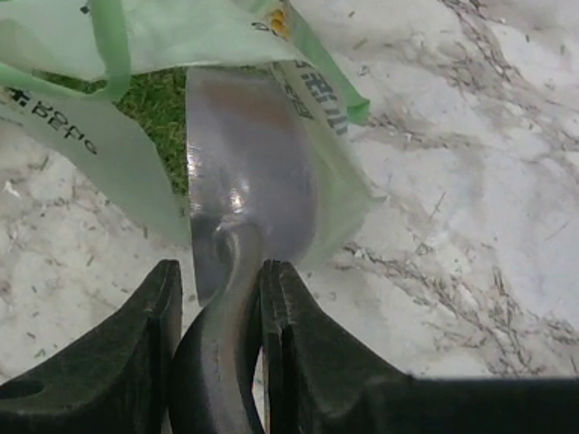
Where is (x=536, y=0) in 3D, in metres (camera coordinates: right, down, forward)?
(0.177, -0.155, 0.430)

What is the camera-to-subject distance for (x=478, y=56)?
432 millimetres

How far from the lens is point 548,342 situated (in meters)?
0.43

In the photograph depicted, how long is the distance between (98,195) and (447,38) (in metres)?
0.28

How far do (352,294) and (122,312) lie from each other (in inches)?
13.44

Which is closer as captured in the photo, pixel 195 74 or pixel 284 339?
pixel 284 339

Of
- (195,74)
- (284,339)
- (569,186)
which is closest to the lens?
(284,339)

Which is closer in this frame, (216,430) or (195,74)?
(216,430)

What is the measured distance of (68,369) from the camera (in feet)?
0.26

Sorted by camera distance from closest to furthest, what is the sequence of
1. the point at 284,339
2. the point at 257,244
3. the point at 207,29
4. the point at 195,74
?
the point at 284,339, the point at 257,244, the point at 195,74, the point at 207,29

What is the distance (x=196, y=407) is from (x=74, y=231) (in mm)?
377

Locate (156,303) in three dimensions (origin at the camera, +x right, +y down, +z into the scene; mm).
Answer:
(-25, 16, 110)

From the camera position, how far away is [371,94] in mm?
437

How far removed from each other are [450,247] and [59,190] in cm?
29.7

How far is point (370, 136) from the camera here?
0.44m

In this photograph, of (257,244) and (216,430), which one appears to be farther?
(257,244)

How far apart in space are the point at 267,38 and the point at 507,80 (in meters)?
0.27

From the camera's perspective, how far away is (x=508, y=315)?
0.43 meters

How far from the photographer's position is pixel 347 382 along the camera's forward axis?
0.08 meters

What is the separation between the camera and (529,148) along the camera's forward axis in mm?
430

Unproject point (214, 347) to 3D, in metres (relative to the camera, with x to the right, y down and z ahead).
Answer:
(-0.015, 0.025, 0.116)

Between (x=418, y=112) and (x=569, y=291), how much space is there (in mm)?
164

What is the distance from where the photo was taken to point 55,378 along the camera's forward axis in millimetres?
75
